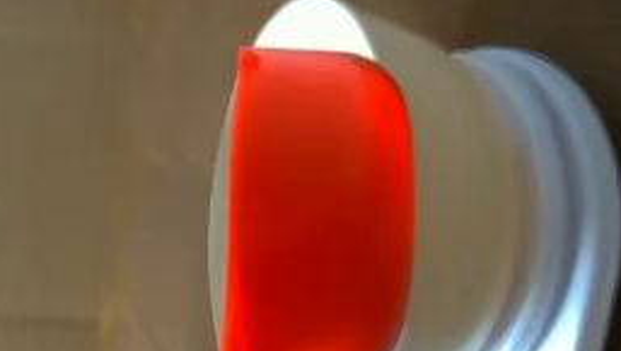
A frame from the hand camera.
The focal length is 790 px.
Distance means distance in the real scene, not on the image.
Straight-line distance, the spot at (479, 202) to the spot at (453, 320): 38 millimeters.
The camera is separated from the spot at (453, 320) by 252 millimeters.
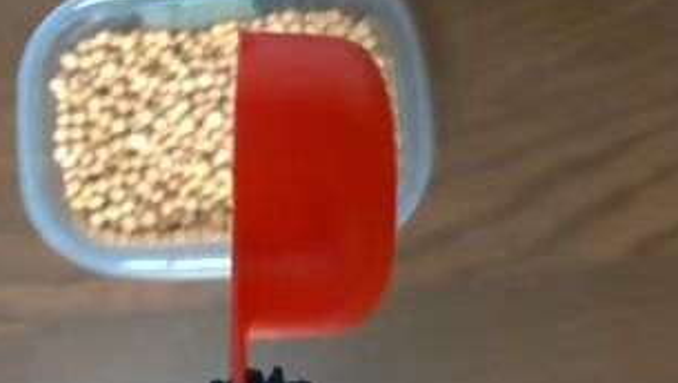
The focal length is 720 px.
Straight-line distance, the spot at (583, 32) to the spot at (47, 266): 280 millimeters.
The camera is separated from the spot at (612, 234) by 345 millimeters.
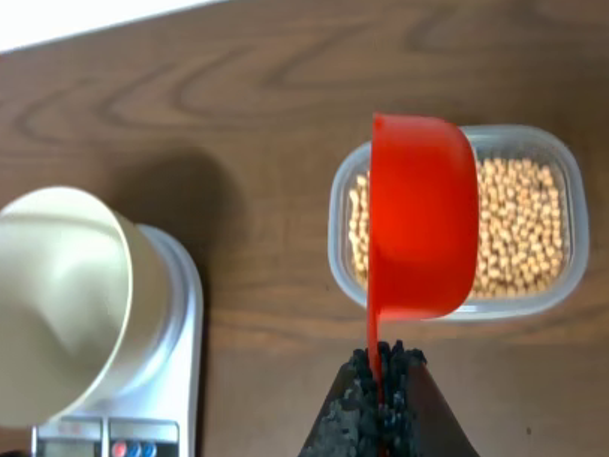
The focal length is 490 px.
Straight-line distance, the spot at (36, 280) to the spot at (606, 369): 450 millimeters.
The camera is separated from the spot at (311, 337) by 389 millimeters.
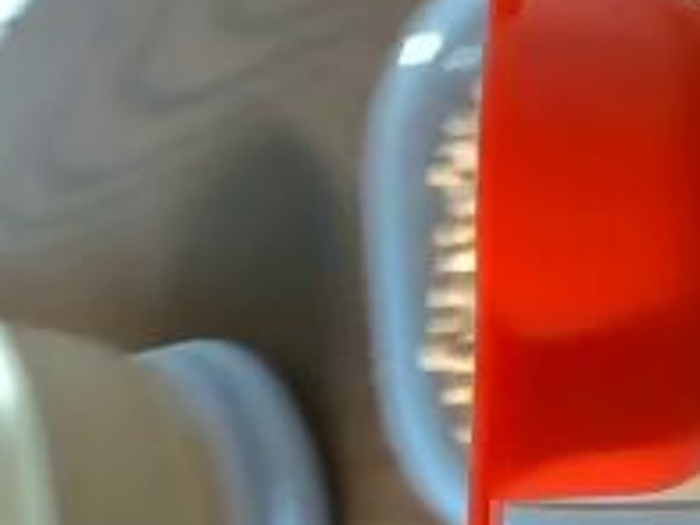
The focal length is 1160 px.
Straight-line distance, the spot at (141, 91) to the spot at (651, 162): 461 millimeters.
The camera is separated from the spot at (651, 162) by 108 millimeters.
